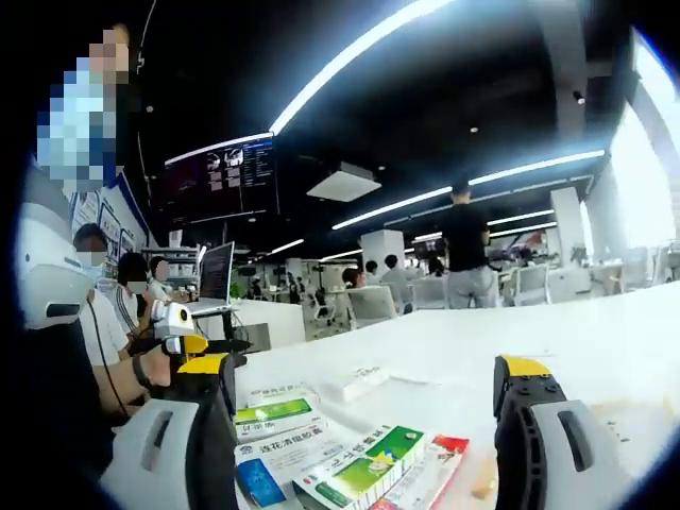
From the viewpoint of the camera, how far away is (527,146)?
2682 millimetres

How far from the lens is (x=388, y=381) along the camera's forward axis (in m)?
0.40

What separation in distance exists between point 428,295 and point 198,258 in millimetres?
4246

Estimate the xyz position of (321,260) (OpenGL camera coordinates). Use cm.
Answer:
(-99.5, -3.7, -537.1)

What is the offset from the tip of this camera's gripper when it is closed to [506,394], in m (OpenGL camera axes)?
(0.047, 0.000, 0.062)

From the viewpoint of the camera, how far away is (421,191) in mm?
4447

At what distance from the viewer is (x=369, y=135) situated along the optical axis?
8.883 ft

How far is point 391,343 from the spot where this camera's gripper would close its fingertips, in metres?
0.58

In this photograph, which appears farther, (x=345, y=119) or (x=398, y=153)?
(x=398, y=153)

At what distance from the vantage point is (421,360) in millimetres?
492

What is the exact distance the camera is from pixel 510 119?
2160mm

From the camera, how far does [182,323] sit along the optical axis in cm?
30.0

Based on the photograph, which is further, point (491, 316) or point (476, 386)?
point (491, 316)

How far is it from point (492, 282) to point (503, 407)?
2066 mm

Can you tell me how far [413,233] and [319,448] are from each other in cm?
549.1

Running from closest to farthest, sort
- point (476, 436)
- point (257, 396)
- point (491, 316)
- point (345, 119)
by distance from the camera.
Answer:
1. point (476, 436)
2. point (257, 396)
3. point (491, 316)
4. point (345, 119)

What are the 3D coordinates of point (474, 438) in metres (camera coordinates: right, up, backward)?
(0.135, -0.217, -0.182)

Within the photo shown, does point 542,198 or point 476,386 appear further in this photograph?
point 542,198

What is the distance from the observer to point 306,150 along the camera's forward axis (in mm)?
2836

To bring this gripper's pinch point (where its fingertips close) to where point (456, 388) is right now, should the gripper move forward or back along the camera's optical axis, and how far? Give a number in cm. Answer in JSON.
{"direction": "forward", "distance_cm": 19.6}

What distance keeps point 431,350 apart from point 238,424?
19.50 inches

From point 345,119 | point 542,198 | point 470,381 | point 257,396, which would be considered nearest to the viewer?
point 257,396

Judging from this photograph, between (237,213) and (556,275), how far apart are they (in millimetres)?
3480

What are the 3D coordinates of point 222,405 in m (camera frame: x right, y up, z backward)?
(-0.056, -0.058, -0.062)

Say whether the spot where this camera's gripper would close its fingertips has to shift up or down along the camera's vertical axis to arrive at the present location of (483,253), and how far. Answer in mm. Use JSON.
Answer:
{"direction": "up", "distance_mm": 109}

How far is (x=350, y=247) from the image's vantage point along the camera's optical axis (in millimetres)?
5589

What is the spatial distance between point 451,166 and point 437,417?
4034mm
